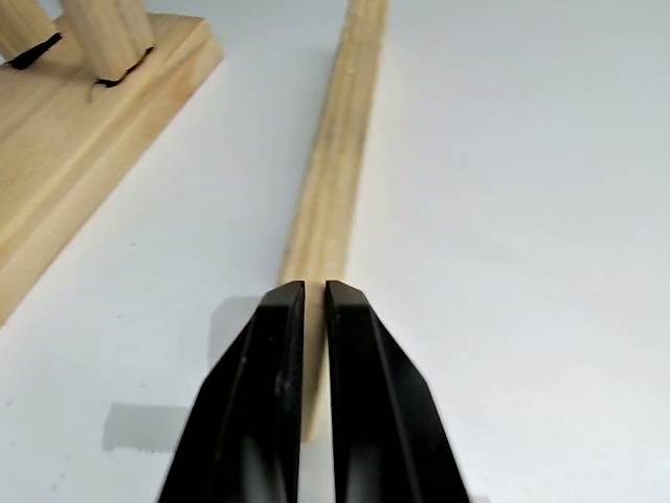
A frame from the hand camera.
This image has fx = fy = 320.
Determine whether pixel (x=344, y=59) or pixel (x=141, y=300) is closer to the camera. pixel (x=141, y=300)
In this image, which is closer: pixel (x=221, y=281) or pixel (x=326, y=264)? pixel (x=326, y=264)
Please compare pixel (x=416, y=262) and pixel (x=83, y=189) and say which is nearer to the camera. pixel (x=416, y=262)
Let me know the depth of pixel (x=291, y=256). ~0.117 m
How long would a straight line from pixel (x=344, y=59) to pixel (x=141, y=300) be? ~0.146 m
